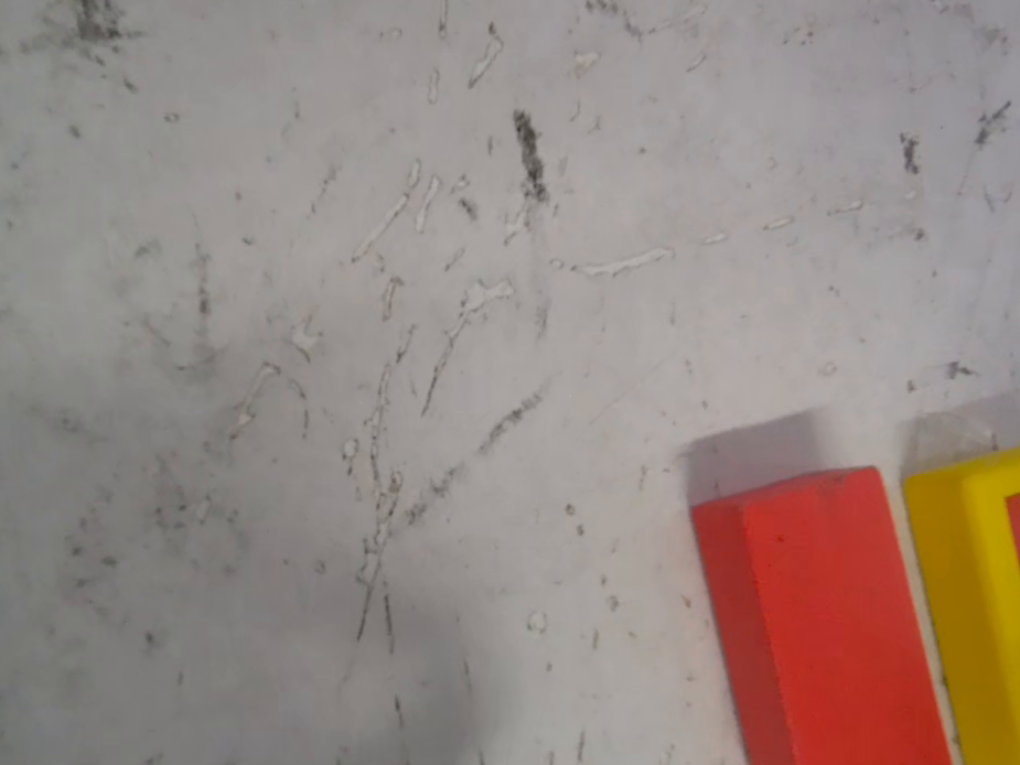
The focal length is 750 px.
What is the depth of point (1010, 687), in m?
0.132
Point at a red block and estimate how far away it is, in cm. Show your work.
Location: (797, 542)
Edge pixels: (734, 700), (924, 654)
Apparent span = sqrt((924 - 734)^2 + (700 - 654)^2) = 195 px
Actual span: about 3.3 cm
Depth = focal length * actual span / apparent span = 750 * 3.3 / 195 = 12.7 cm
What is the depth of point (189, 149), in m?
0.117
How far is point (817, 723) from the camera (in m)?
0.121
